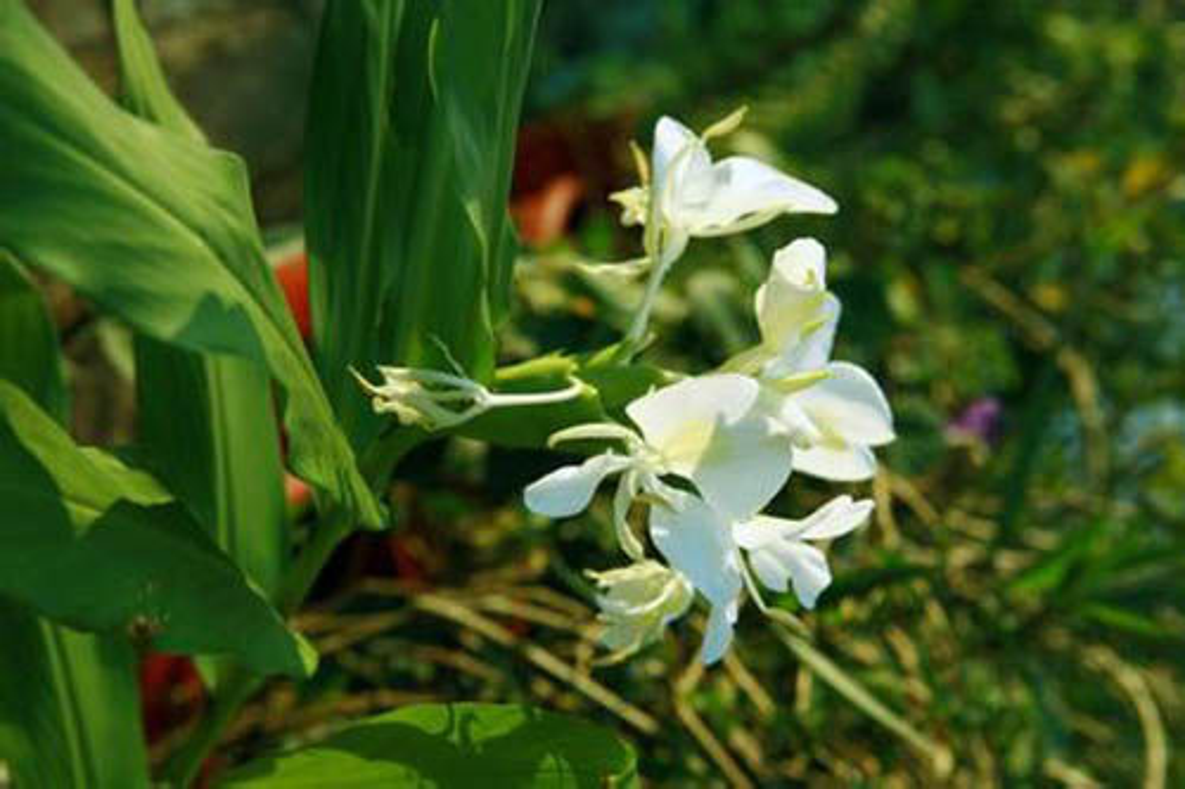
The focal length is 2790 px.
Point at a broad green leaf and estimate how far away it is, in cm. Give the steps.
Location: (216, 451)
Opposite edges: (150, 340), (276, 591)
Size in the image = sqrt((276 - 150)**2 + (591 - 340)**2) = 281 px
True size ~ 10.2 cm
Depth = focal length * true size / size in the image = 2790 * 10.2 / 281 = 101.3 cm
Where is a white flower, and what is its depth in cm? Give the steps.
Location: (679, 446)
Opposite edges: (524, 491), (780, 430)
Size in the image = sqrt((780 - 524)**2 + (491 - 430)**2) = 263 px
True size ~ 7.9 cm
Depth = focal length * true size / size in the image = 2790 * 7.9 / 263 = 83.8 cm
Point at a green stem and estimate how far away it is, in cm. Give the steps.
Location: (287, 607)
Opposite edges: (171, 785), (411, 434)
Size in the image = sqrt((411 - 171)**2 + (785 - 434)**2) = 425 px
True size ~ 15.4 cm
Depth = focal length * true size / size in the image = 2790 * 15.4 / 425 = 101.1 cm
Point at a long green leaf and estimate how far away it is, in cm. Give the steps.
Location: (453, 752)
Opposite edges: (231, 775), (629, 747)
Size in the image = sqrt((629 - 231)**2 + (775 - 747)**2) = 399 px
True size ~ 13.3 cm
Depth = focal length * true size / size in the image = 2790 * 13.3 / 399 = 93.0 cm
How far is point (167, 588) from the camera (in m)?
0.891
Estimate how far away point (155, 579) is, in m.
0.888
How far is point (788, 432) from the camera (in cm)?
84.6
